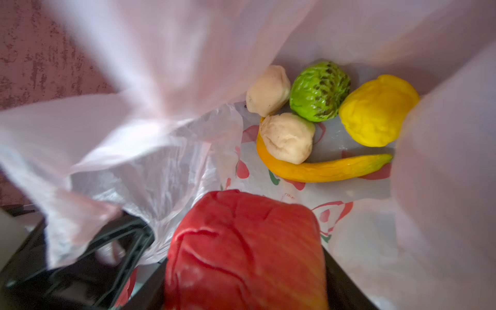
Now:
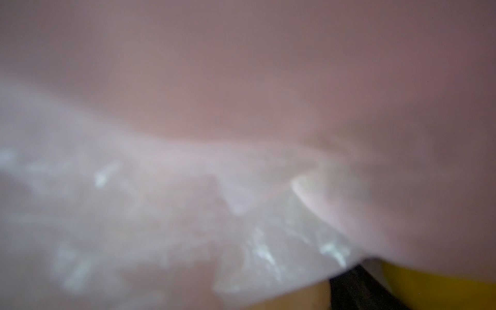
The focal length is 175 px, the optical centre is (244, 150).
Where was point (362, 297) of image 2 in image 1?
on the gripper
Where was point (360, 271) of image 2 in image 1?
on the gripper
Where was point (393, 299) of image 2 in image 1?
on the gripper
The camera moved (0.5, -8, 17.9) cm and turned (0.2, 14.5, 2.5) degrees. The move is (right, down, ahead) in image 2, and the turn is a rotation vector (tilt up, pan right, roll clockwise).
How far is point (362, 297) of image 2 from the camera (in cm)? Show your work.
In image 1: it moves with the camera, so can't triangulate
Depth ≈ 6.3 cm
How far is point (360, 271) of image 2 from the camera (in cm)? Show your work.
In image 1: it moves with the camera, so can't triangulate
Depth ≈ 6.9 cm
